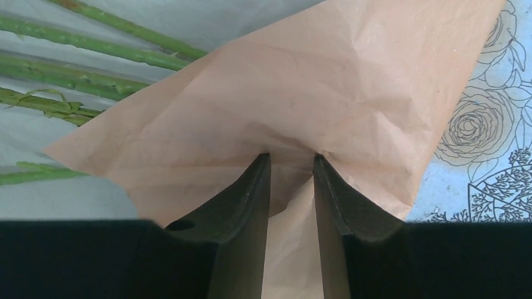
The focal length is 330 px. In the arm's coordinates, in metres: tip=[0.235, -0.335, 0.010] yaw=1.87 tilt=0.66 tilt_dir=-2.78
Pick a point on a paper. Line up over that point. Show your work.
Paper: at (336, 84)
Going straight down, the gripper lands at: (294, 162)
Gap right in the image ≈ 0.018 m
Gap up in the image ≈ 0.036 m
Image right, in the arm's axes = (cos(yaw), sin(yaw)) = (cos(1.87), sin(1.87)) = (-0.295, 0.956)
Image up, in the arm's axes = (-sin(yaw), cos(yaw)) = (-0.956, -0.295)
Move = gap right * image right + gap up * image up = 0.018 * (-0.295, 0.956) + 0.036 * (-0.956, -0.295) = (-0.040, 0.007) m
New position = tip + move = (0.235, -0.335) + (-0.040, 0.007) = (0.195, -0.328) m
Distance to move = sqrt((-0.040)^2 + 0.007^2) = 0.041 m
Already lined up (within 0.02 m)? 0.041 >= 0.02, so no
